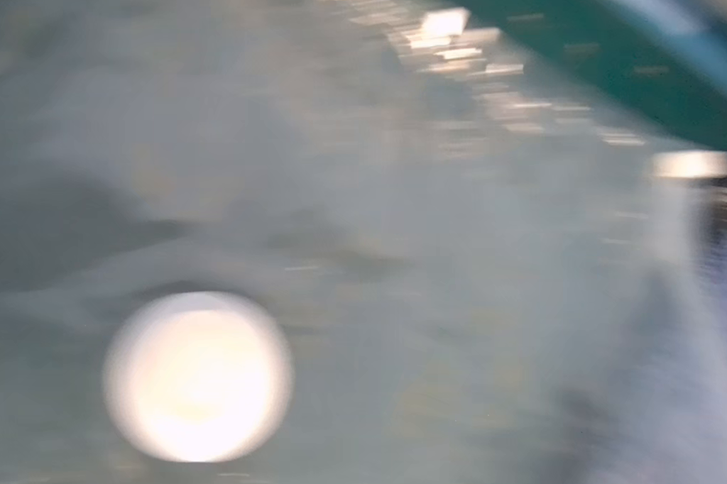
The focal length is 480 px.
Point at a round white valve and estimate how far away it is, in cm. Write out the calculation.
Pixel: (198, 377)
Endpoints: (104, 377), (293, 377)
Apparent size = 293 - 104 = 189 px
Physical size ≈ 6.2 cm
Depth = focal length · physical size / apparent size = 480 · 6.2 / 189 = 15.7 cm
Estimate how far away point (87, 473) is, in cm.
14.2
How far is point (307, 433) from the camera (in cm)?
17.3
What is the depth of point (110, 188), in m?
0.15
